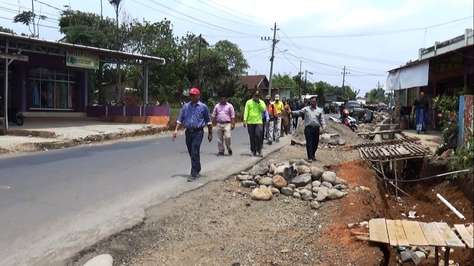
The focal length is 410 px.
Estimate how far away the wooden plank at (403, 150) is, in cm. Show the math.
Edges: (395, 148), (409, 153)
Physical size ~ 37.1 cm
Size in the image = sqrt((409 - 395)**2 + (153 - 148)**2) = 15 px
Distance = focal length * physical size / size in the image = 410 * 37.1 / 15 = 1014.1 cm
